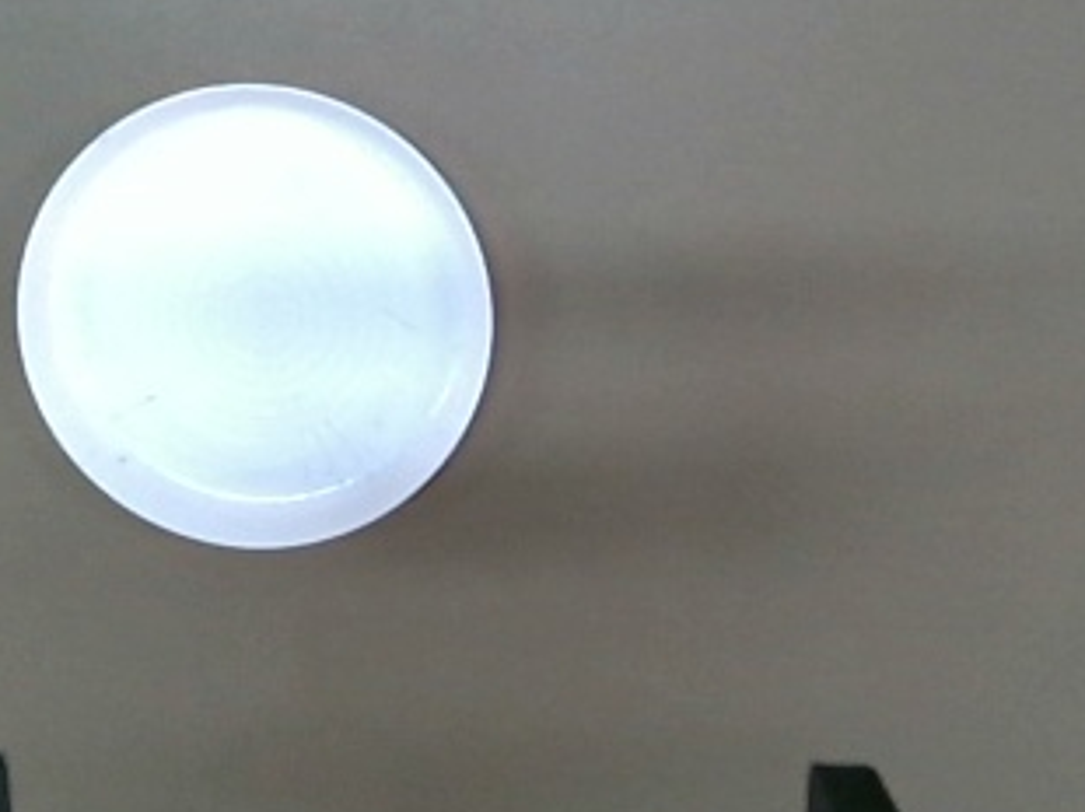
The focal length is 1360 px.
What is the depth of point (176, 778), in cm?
57.9
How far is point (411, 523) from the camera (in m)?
0.56
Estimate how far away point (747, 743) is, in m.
0.58
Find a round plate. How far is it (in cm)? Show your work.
Pixel: (257, 316)
Endpoints: (19, 316), (495, 316)
Size in pixels = 495 - 19 = 476 px
True size ≈ 18.6 cm
Depth = focal length · true size / size in pixels = 1360 · 18.6 / 476 = 53.1 cm
